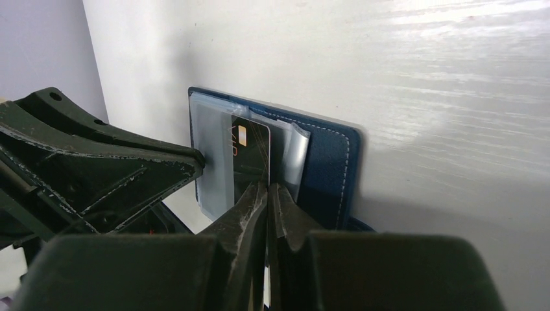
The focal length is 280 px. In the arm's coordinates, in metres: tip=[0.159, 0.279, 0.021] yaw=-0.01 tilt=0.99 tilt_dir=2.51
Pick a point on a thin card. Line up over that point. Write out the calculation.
Thin card: at (251, 140)
Going straight down, the gripper lands at: (272, 186)
Offset right in the image: about -0.021 m
Offset up in the image: about 0.021 m
Image right, in the arm's axes = (cos(yaw), sin(yaw)) = (cos(-0.01), sin(-0.01)) = (1.000, -0.010)
Image up, in the arm's axes = (-sin(yaw), cos(yaw)) = (0.010, 1.000)
Move = offset right * image right + offset up * image up = -0.021 * (1.000, -0.010) + 0.021 * (0.010, 1.000) = (-0.021, 0.021) m
Goal = tip + move = (0.159, 0.279) + (-0.021, 0.021) = (0.138, 0.300) m
Length of the move = sqrt((-0.021)^2 + 0.021^2) = 0.030 m
Lined up before the move (within 0.02 m)? 0.030 >= 0.02, so no
